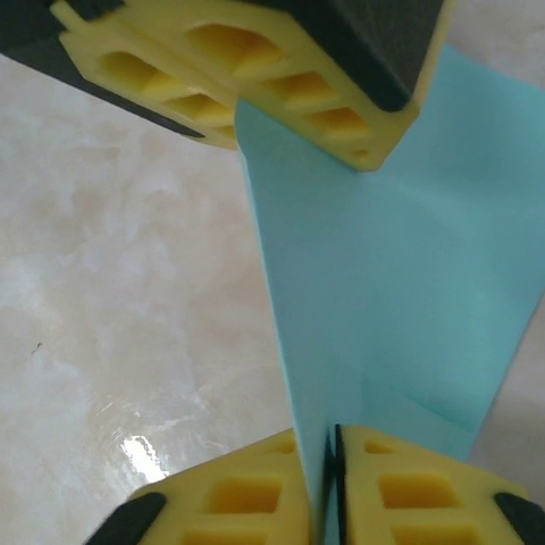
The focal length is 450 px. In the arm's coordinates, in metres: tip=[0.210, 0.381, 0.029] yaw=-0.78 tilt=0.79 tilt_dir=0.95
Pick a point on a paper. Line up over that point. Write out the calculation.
Paper: pixel (409, 269)
Spot straight below the gripper: (343, 443)
Error right in the picture: about 0.018 m
Error up in the picture: about 0.042 m
Picture right, in the arm's axes = (cos(yaw), sin(yaw)) = (cos(-0.78), sin(-0.78)) = (0.711, -0.703)
Picture up, in the arm's axes = (-sin(yaw), cos(yaw)) = (0.703, 0.711)
Move = error right * picture right + error up * picture up = 0.018 * (0.711, -0.703) + 0.042 * (0.703, 0.711) = (0.042, 0.017) m
Goal = tip + move = (0.210, 0.381) + (0.042, 0.017) = (0.252, 0.398) m
Distance to move = sqrt(0.042^2 + 0.017^2) = 0.045 m
Lined up already (within 0.02 m)? 0.045 >= 0.02, so no
